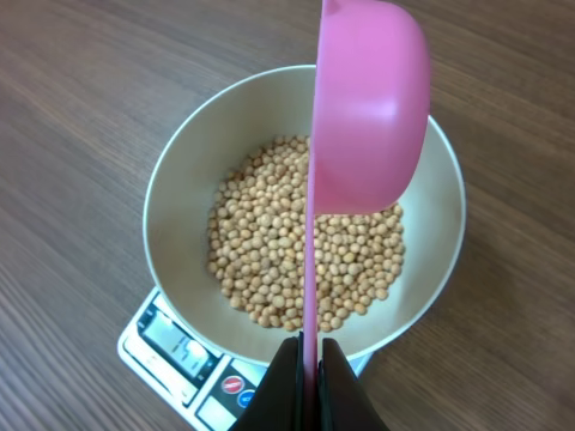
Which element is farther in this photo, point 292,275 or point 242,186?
point 242,186

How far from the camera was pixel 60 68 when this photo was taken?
41.7cm

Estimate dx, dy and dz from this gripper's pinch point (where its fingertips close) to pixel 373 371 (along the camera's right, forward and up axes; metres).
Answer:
(0.053, 0.165, -0.071)

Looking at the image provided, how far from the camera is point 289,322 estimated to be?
233 mm

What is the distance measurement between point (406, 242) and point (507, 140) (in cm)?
13.8

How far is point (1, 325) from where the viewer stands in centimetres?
32.5

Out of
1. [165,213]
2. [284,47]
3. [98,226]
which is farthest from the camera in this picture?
[284,47]

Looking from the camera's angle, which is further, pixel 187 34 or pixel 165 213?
pixel 187 34

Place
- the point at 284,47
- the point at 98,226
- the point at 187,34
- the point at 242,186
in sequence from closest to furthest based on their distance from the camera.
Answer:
1. the point at 242,186
2. the point at 98,226
3. the point at 284,47
4. the point at 187,34

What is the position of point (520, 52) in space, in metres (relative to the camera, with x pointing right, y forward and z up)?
(0.203, 0.324, 0.143)

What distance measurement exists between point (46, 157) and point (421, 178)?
0.343m

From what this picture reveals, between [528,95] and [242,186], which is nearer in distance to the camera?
[242,186]

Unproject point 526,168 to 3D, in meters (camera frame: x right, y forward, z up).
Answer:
(0.185, 0.287, 0.037)

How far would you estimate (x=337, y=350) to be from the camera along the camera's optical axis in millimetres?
83

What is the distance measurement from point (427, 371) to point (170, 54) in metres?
0.368

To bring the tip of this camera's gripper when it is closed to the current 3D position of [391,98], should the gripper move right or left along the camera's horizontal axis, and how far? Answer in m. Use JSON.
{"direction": "right", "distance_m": 0.021}

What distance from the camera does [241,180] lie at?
0.265m

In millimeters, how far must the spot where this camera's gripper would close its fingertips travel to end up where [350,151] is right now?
52

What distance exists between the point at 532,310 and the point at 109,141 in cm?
37.6

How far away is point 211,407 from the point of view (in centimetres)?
25.7

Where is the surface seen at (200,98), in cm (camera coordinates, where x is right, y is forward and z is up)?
(-8.1, 36.8, 10.9)

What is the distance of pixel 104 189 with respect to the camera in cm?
35.2

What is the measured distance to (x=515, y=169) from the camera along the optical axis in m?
0.289

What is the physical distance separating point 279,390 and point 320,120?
0.208 feet

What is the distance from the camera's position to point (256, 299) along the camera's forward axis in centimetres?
23.9

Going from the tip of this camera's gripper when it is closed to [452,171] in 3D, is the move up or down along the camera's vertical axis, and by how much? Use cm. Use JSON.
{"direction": "up", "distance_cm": 5.7}

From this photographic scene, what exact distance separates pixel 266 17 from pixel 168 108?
135 millimetres
